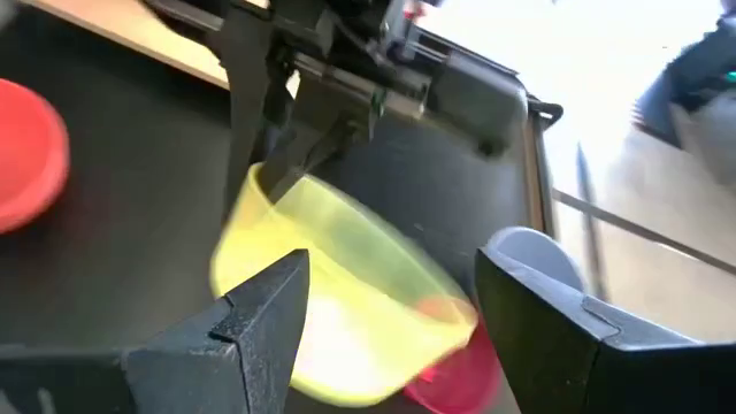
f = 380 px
How close are the fingertips to the red bowl located at (35, 144), distance-wise, in mm? 404 mm in a straight line.
